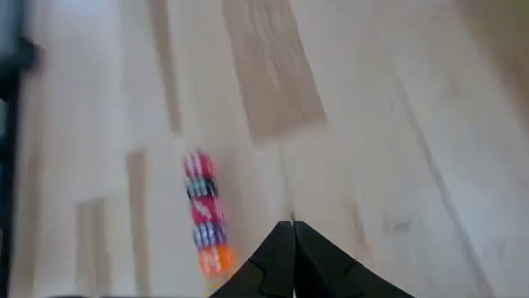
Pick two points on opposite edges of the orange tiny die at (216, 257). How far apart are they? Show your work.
Real size: about 1.5 cm
Endpoints: (216, 246), (218, 275)
Size in the image = sqrt((218 - 216)^2 + (275 - 246)^2) = 29 px
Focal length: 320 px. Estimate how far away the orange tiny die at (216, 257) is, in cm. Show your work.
Depth = focal length * real size / size in the image = 320 * 1.5 / 29 = 16.6 cm
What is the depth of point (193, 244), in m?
0.186
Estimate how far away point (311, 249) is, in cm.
8.2
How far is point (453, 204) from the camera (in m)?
0.153
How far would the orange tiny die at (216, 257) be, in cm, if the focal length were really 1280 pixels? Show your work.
Depth = focal length * real size / size in the image = 1280 * 1.5 / 29 = 66.2 cm
